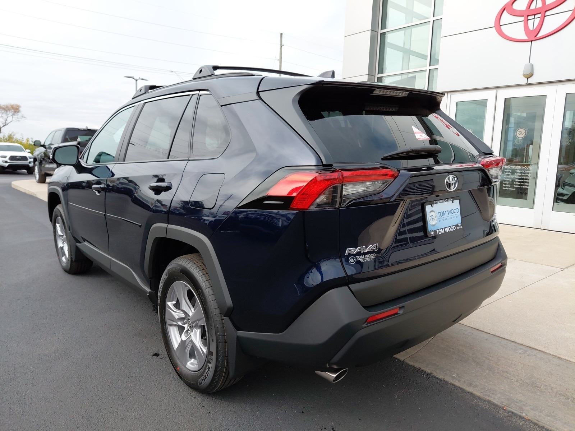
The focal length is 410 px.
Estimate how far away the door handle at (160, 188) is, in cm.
223.6
